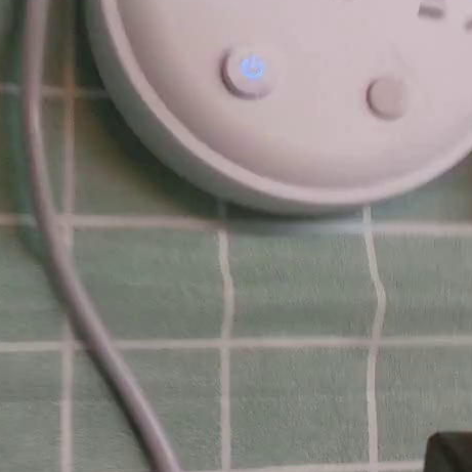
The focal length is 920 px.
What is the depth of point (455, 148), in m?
0.278
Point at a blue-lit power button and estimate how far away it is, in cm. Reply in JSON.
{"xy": [251, 70], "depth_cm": 26.1}
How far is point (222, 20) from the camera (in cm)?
26.2
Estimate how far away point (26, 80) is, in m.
0.279
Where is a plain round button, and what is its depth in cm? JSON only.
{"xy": [388, 90], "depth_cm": 27.1}
